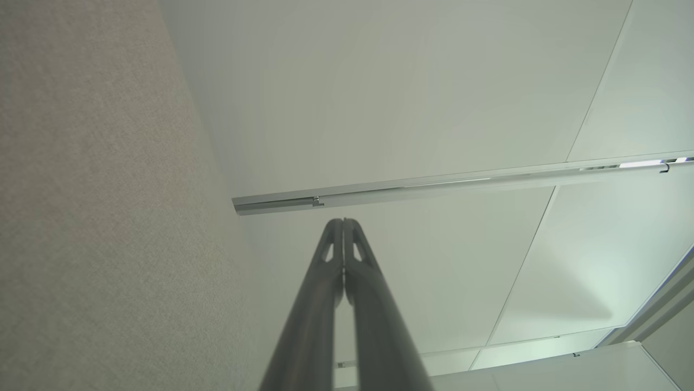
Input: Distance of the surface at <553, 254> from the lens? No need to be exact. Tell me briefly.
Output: In camera coordinates, the surface at <553, 254> has a depth of 101 centimeters.
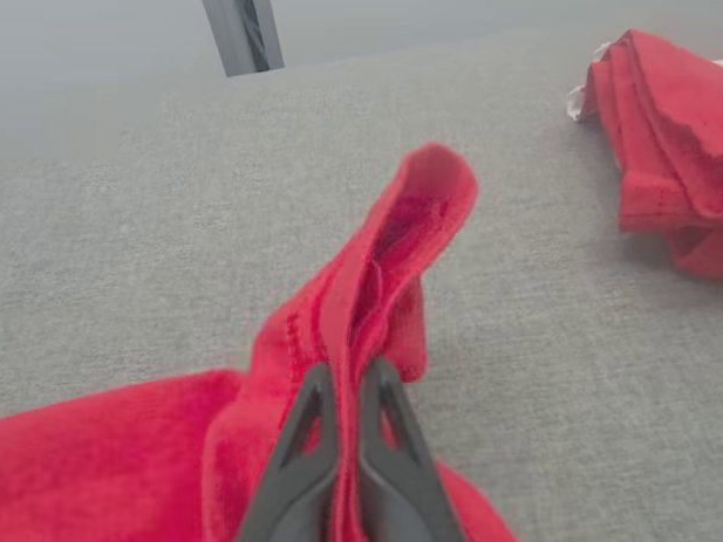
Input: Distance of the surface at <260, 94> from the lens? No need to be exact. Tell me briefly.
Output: In camera coordinates, the surface at <260, 94> has a depth of 37 centimeters.
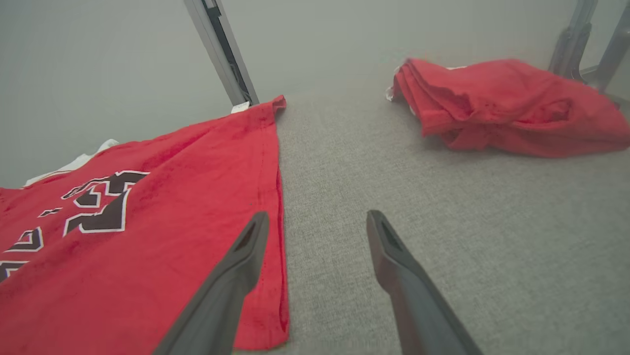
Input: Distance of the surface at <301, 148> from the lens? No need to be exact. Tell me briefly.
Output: In camera coordinates, the surface at <301, 148> has a depth of 24 centimeters.
